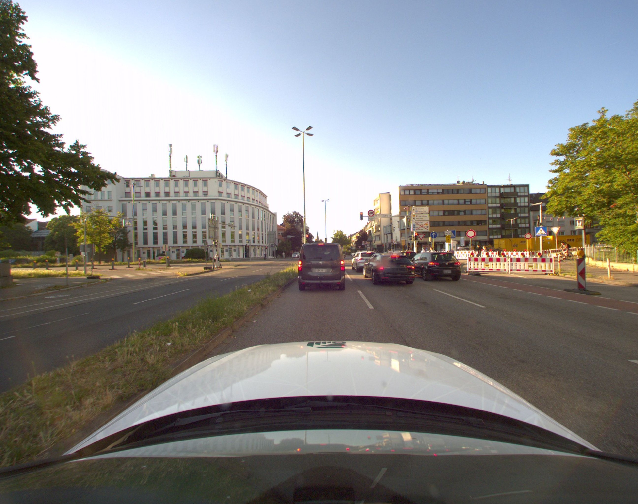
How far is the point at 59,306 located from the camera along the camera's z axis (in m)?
8.11

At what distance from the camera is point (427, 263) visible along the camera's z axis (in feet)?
39.1

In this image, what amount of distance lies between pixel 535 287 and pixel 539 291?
1138 mm

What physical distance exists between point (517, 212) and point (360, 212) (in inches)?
2409

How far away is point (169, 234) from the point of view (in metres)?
60.3

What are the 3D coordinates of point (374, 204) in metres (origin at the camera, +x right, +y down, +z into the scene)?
(16.50, -14.63, 76.98)

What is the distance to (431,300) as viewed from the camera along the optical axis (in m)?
7.34

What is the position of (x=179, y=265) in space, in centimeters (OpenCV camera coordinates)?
(-2252, 231, 3738)

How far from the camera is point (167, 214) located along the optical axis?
60.3 metres

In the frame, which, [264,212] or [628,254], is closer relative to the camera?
[628,254]

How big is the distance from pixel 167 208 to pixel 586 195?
72214 millimetres

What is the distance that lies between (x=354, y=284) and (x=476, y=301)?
508 cm

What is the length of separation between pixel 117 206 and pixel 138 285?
6120 centimetres

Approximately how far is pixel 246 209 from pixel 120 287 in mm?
56601

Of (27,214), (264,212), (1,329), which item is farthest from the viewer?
(264,212)

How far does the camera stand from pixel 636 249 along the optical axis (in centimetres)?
1266

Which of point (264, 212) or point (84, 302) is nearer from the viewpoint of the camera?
point (84, 302)

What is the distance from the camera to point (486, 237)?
63.3m

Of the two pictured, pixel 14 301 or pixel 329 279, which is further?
pixel 14 301

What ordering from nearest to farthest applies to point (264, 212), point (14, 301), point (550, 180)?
point (14, 301), point (550, 180), point (264, 212)

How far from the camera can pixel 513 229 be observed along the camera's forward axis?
64.0 metres

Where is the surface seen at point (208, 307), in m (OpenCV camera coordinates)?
(-2.52, 1.24, 5.23)

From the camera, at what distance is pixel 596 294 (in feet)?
25.8
